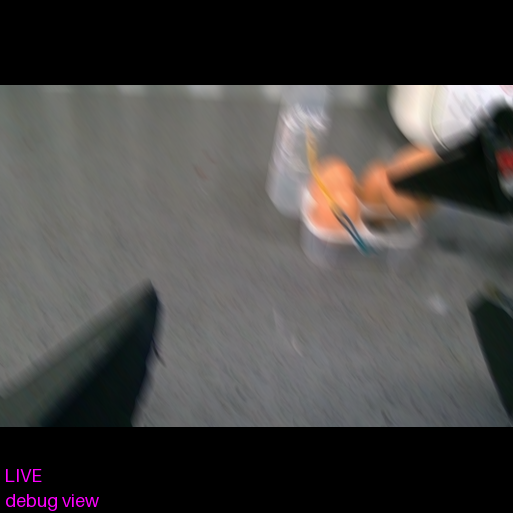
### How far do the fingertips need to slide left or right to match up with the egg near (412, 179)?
Right: 8.8 centimetres

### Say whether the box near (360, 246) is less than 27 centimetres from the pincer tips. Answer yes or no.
Yes

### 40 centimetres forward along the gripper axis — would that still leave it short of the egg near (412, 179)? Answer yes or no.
No

